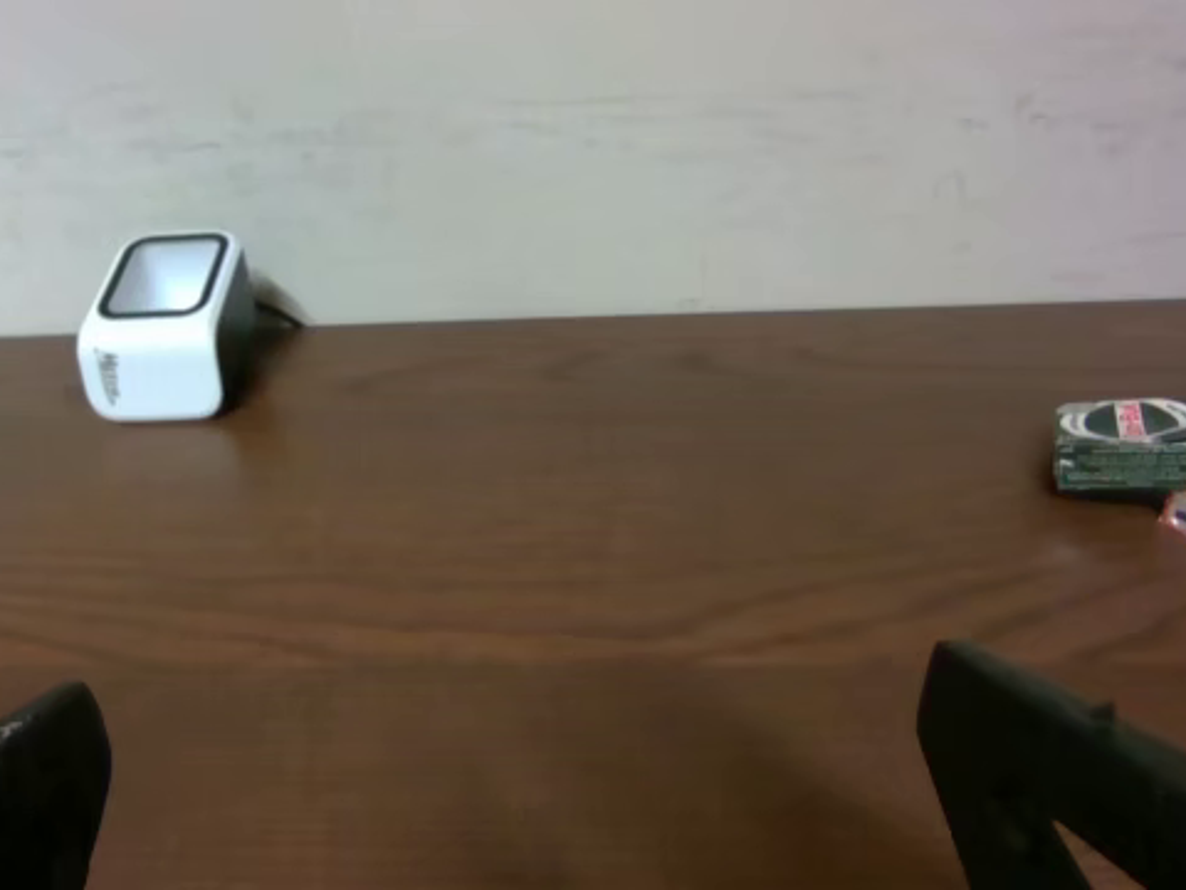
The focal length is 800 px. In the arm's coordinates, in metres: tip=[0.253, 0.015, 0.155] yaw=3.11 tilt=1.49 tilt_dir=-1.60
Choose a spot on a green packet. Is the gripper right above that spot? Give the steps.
Green packet: pixel (1135, 443)
Spot straight below the gripper: below the picture
Gap right in the picture ≈ 0.290 m
Gap up in the picture ≈ 0.254 m
Picture right, in the arm's axes = (cos(yaw), sin(yaw)) = (cos(3.11), sin(3.11)) = (-1.000, 0.032)
Picture up, in the arm's axes = (-sin(yaw), cos(yaw)) = (-0.032, -1.000)
Move = gap right * picture right + gap up * picture up = 0.290 * (-1.000, 0.032) + 0.254 * (-0.032, -1.000) = (-0.298, -0.245) m
Goal = tip + move = (0.253, 0.015) + (-0.298, -0.245) = (-0.045, -0.230) m
Distance to move = sqrt((-0.298)^2 + (-0.245)^2) = 0.386 m
Lined up (within 0.02 m)? 0.386 >= 0.02, so no
